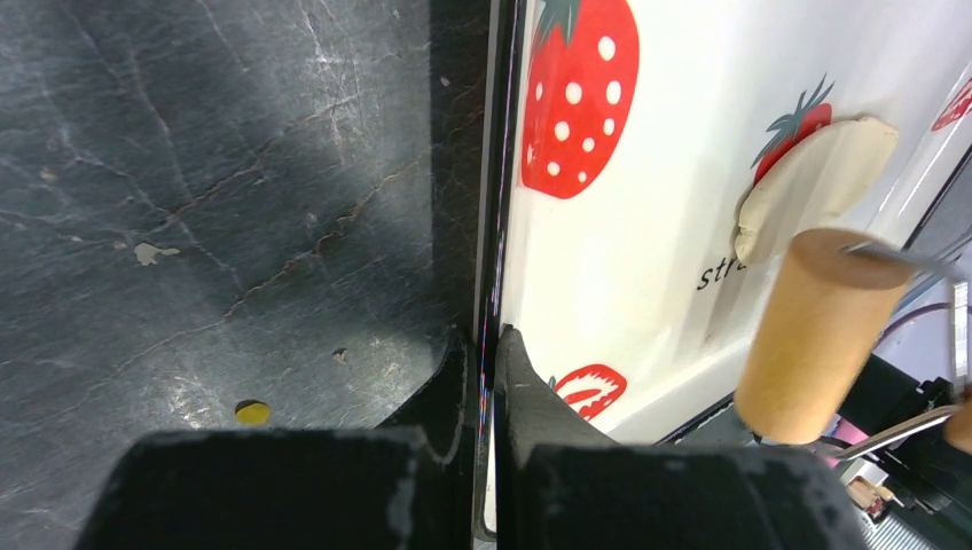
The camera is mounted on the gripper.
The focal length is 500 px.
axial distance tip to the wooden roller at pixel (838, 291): 25 millimetres
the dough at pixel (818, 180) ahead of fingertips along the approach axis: 93 millimetres
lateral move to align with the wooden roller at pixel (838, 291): right: 124 millimetres
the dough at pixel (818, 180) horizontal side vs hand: right
